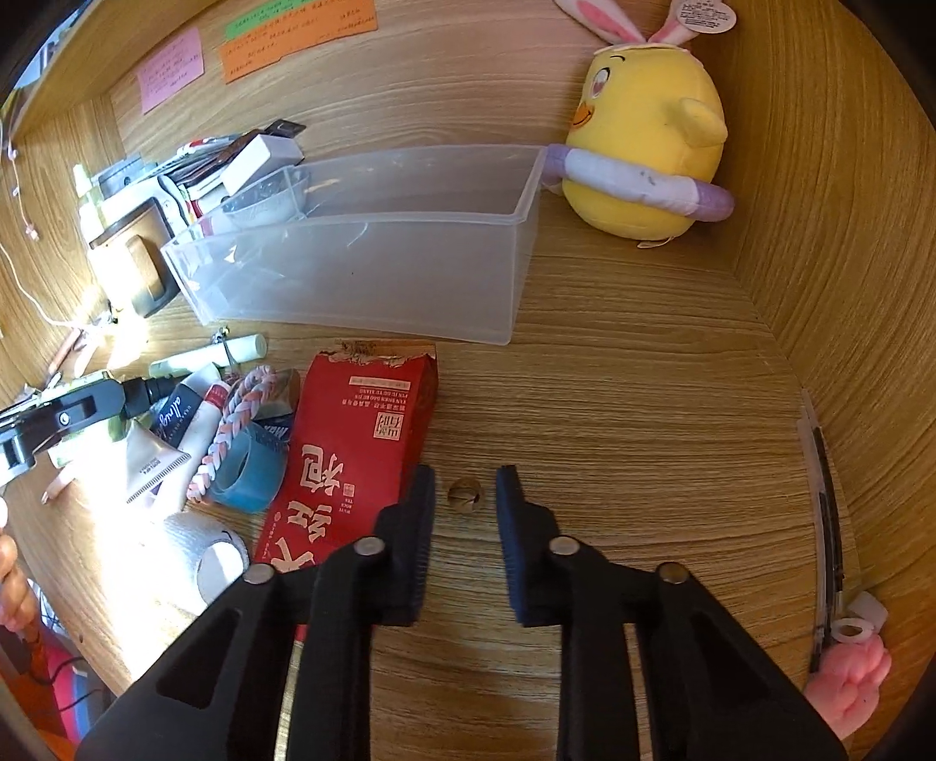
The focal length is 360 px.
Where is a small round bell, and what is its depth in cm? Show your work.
Location: (465, 494)
Edge pixels: (453, 510), (475, 479)
Size in the image = √((475 - 453)² + (510 - 479)²) = 38 px
True size ≈ 1.5 cm
Distance from the camera = focal length × true size / size in the image = 360 × 1.5 / 38 = 14.2 cm
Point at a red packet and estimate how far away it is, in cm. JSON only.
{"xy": [351, 445], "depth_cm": 13.6}
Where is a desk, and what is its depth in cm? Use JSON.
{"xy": [644, 410], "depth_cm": 15.3}
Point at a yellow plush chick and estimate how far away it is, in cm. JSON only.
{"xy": [644, 146], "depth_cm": 17.2}
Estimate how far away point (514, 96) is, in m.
0.275
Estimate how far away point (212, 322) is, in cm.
24.6
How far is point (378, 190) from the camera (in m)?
0.288
